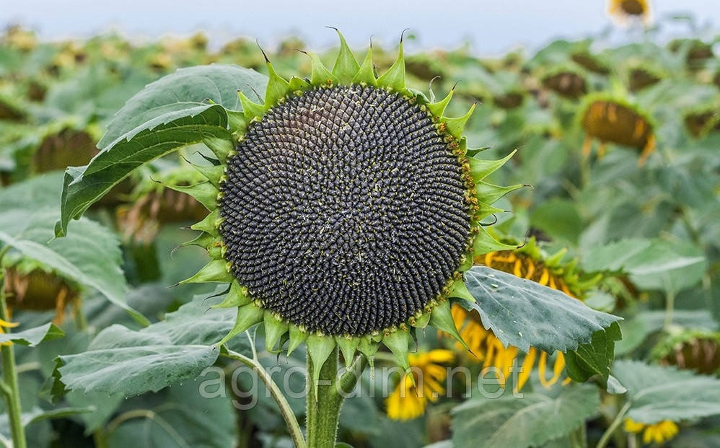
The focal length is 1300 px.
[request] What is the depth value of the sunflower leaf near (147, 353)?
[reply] About 113 centimetres
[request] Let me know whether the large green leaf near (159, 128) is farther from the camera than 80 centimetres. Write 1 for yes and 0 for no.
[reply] 1
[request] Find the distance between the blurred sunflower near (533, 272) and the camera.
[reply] About 129 centimetres
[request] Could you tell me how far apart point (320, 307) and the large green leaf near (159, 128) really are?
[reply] About 19 centimetres
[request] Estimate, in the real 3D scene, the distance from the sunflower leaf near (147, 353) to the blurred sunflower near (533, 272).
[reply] About 40 centimetres
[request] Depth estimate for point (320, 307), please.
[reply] About 103 centimetres
